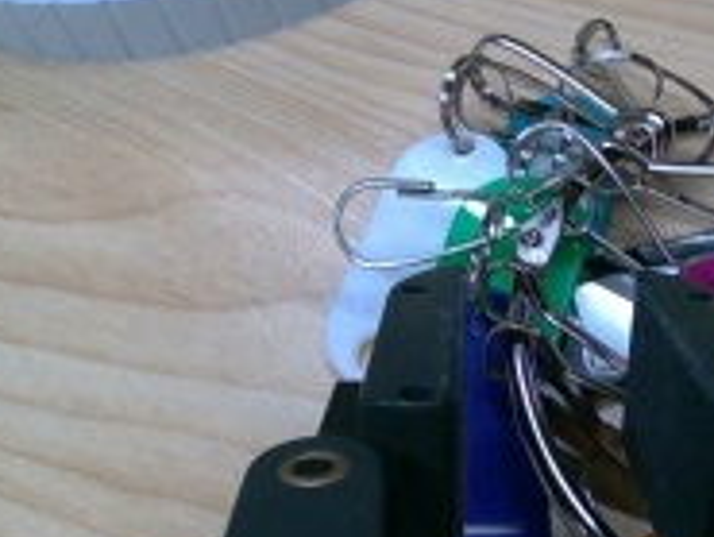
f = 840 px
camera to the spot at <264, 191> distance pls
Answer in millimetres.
155
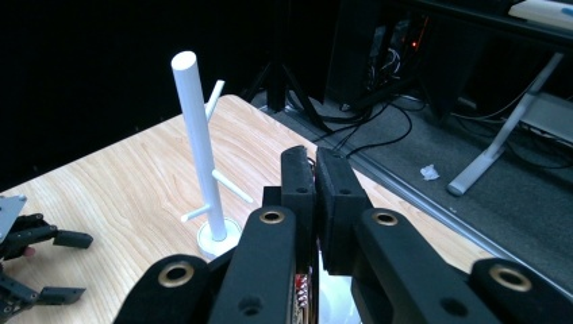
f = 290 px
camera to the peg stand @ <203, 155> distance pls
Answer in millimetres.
288
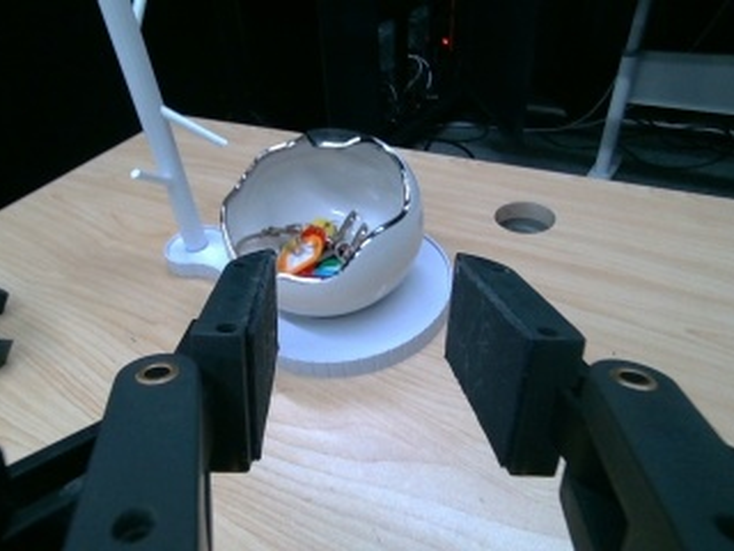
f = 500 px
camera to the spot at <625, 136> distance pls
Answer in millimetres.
1945
